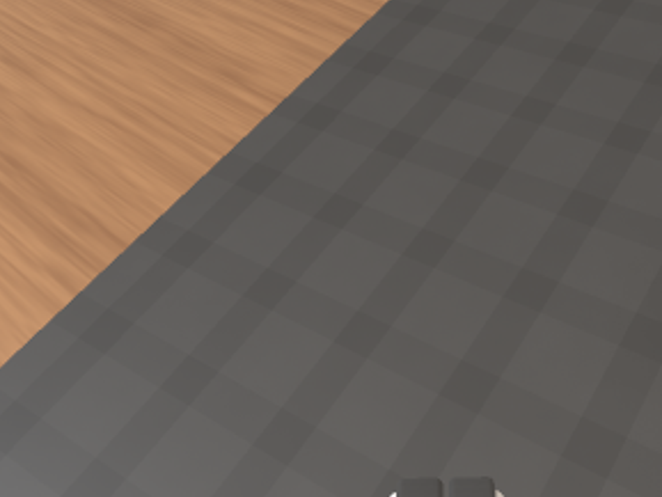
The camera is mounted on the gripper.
**Which object has the greater depth, the surface at (115, 120) or the surface at (209, 328)? Answer in JSON.**
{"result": "surface at (115, 120)"}

**Report the depth value at the surface at (537, 83). (Unit: cm) Answer in JSON.**
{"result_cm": 40.5}

**Looking at this photo, what's the depth of the surface at (10, 294) (cm)? Answer in JSON.**
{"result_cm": 38.9}

**What is the true 3D distance from the surface at (10, 294) to the surface at (209, 328) (cm)? Answer in JSON.**
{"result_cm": 10.1}

**From where this photo was taken, how far away is the surface at (447, 156) (cm)? Answer in JSON.**
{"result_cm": 38.4}

